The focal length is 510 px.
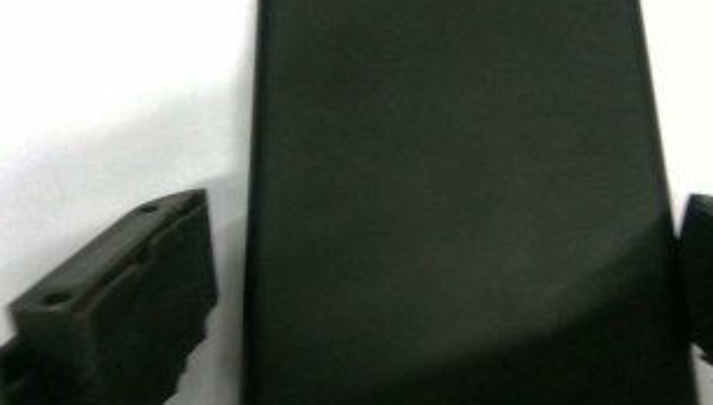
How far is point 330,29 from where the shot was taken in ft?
0.342

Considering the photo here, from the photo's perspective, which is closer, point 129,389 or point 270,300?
point 129,389

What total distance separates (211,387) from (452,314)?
4.6 centimetres

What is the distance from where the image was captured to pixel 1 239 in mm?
104

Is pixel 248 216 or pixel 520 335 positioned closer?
pixel 520 335

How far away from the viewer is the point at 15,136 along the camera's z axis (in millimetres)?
109

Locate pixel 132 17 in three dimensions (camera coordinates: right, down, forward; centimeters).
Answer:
(-4.9, -4.0, 11.4)

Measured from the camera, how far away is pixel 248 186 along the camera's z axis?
10.3 centimetres

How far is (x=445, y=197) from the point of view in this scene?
9.2 centimetres

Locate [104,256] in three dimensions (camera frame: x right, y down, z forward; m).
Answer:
(-0.034, 0.007, 0.071)

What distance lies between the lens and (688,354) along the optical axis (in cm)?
7.8

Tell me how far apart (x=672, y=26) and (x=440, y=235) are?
0.070 meters

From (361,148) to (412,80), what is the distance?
0.017 metres

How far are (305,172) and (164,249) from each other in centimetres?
3.2

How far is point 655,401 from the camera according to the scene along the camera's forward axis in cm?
7.6

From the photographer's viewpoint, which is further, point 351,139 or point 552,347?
point 351,139

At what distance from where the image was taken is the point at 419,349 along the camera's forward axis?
82mm
